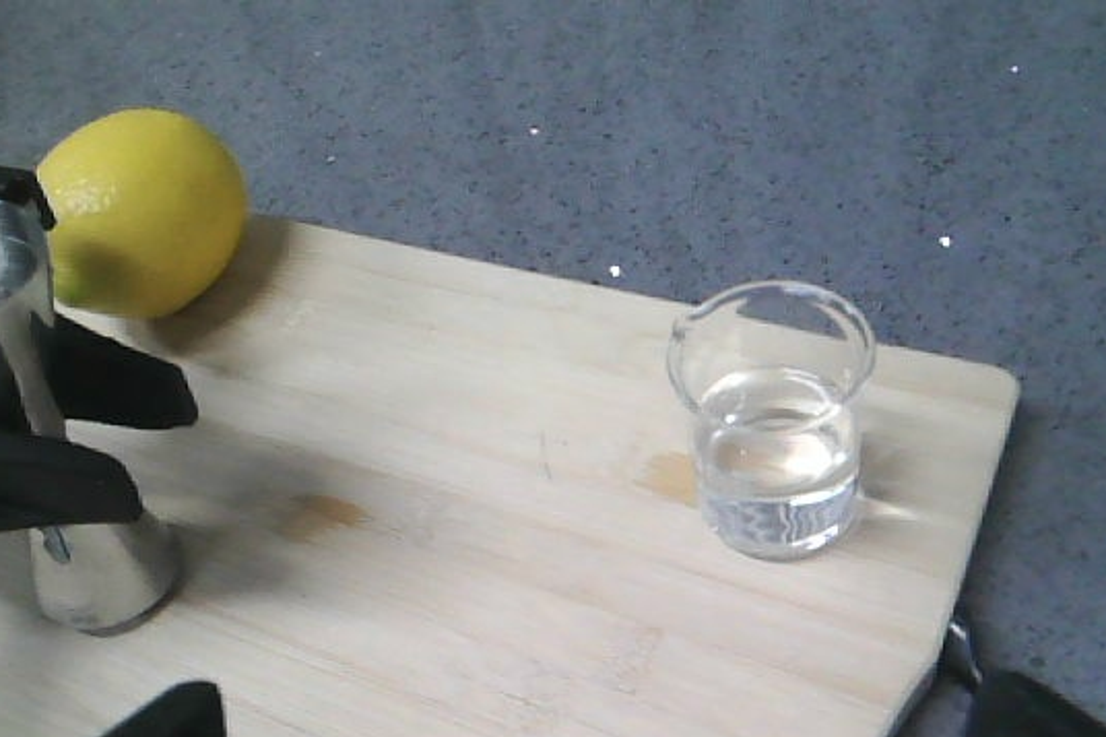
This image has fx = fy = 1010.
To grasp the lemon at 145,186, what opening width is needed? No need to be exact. approx. 0.06 meters
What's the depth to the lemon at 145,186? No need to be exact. approx. 0.33 meters
